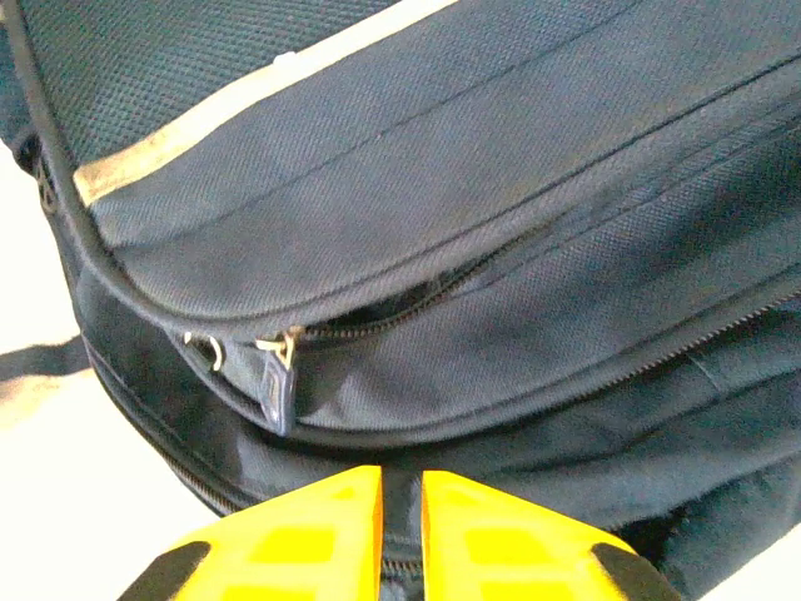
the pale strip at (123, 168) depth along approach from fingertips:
4.5cm
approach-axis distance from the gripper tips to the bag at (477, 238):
2.4cm
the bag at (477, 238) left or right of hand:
Right
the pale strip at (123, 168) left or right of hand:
Left
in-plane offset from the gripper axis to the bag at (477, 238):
Right 1.4cm, then up 4.3cm
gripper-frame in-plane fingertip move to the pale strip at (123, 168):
Left 6.5cm, then up 5.3cm
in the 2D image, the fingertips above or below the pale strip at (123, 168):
Below
